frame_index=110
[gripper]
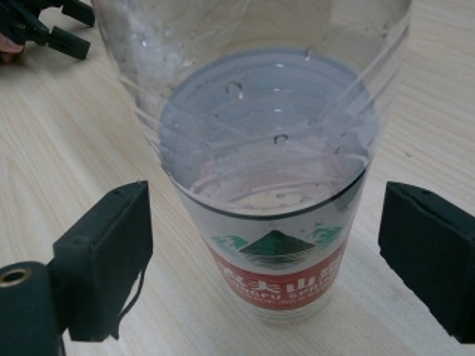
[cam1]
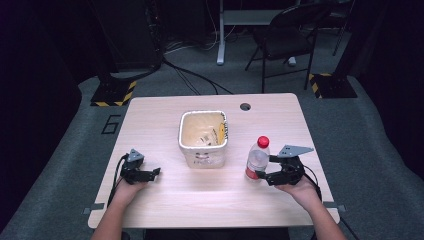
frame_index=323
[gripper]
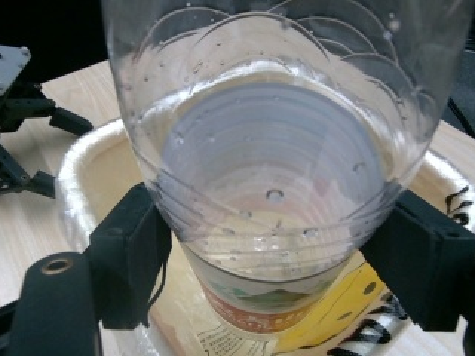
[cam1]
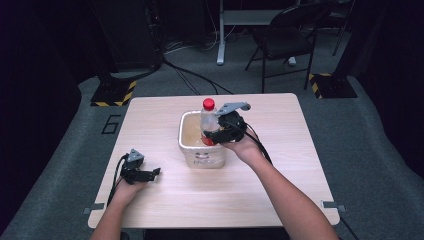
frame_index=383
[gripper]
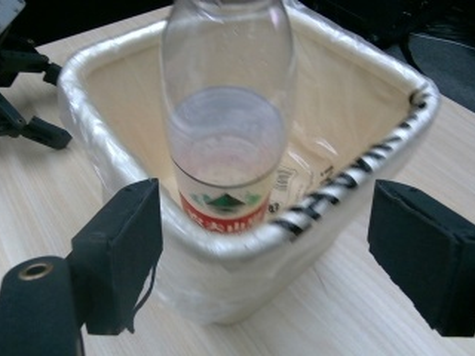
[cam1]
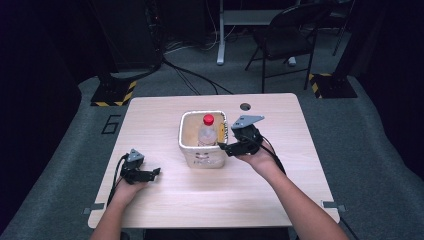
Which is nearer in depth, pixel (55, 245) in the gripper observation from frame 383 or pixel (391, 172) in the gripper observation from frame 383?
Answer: pixel (391, 172) in the gripper observation from frame 383
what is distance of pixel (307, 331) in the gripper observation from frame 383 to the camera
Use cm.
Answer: 23.4 cm
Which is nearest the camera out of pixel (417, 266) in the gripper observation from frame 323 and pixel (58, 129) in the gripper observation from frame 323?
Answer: pixel (417, 266) in the gripper observation from frame 323
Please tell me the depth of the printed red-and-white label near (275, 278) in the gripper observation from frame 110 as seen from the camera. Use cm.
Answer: 10.9 cm
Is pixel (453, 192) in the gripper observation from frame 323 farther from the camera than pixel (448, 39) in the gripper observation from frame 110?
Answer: nope
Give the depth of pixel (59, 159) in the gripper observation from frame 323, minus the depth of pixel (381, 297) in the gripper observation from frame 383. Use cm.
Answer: 9.8 cm
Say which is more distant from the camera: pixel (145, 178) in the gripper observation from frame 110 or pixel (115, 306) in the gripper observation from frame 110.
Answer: pixel (145, 178) in the gripper observation from frame 110
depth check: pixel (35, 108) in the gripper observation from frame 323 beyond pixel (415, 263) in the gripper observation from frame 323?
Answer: yep
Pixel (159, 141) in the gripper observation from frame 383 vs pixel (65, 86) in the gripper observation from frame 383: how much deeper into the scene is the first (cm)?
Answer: 8.5 cm
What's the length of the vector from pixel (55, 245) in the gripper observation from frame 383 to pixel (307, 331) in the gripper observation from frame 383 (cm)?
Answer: 21.2 cm
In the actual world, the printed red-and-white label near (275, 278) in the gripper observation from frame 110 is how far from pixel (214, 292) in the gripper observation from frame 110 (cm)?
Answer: 9.1 cm
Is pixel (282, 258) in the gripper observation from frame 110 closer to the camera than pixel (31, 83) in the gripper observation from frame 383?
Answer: yep
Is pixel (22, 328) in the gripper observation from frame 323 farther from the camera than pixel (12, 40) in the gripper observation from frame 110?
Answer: nope
